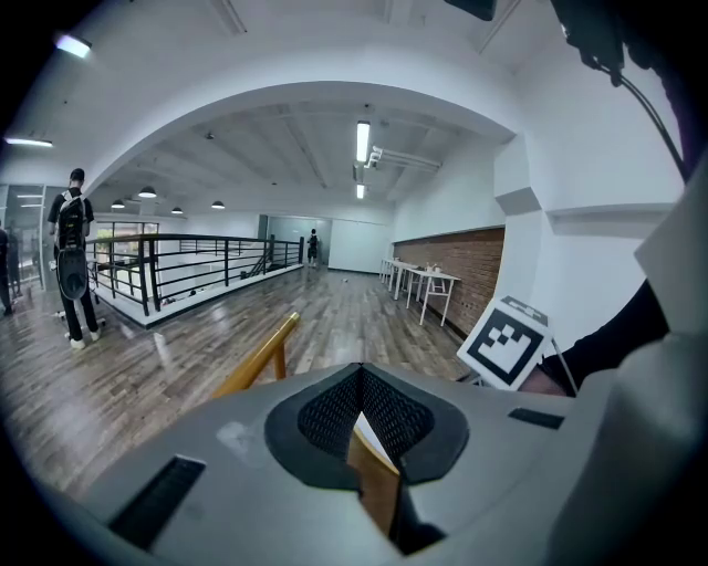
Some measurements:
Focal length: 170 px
Find the real distance, not the image one, between the surface at 461,321 and the surface at 434,152.
(A) 21.6 ft (B) 9.9 ft (C) 47.0 ft
Answer: B
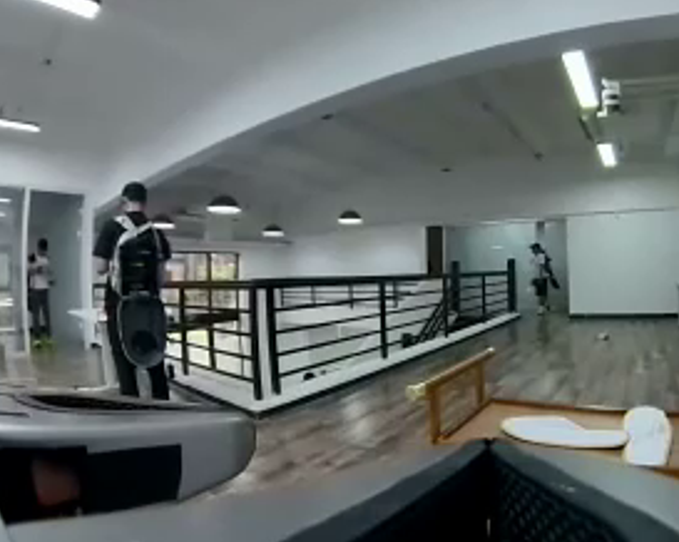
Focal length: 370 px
Find the real distance, not the image one, between the surface at 603,140 and the surface at 344,247.
(A) 13.0 ft (B) 19.6 ft (C) 8.6 ft
Answer: A
